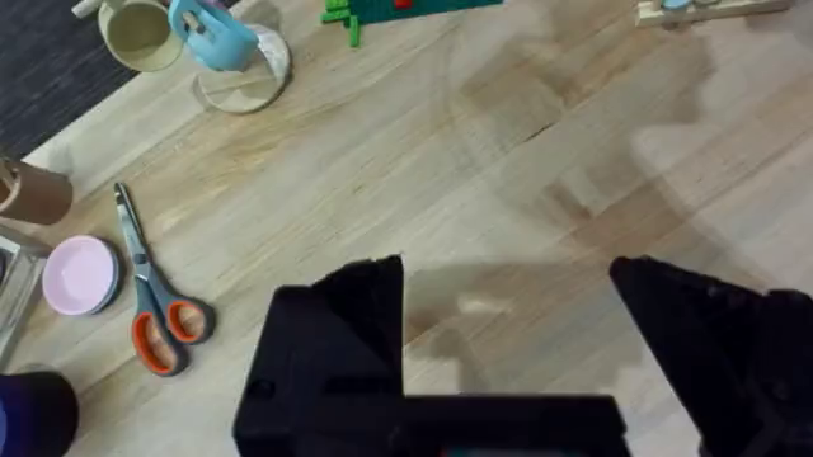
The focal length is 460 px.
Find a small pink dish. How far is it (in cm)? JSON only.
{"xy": [80, 276], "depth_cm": 46.7}
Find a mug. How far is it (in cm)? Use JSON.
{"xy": [141, 32], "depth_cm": 36.7}
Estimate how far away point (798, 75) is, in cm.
39.1
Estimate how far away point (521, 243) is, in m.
0.407
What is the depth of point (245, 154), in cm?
47.2
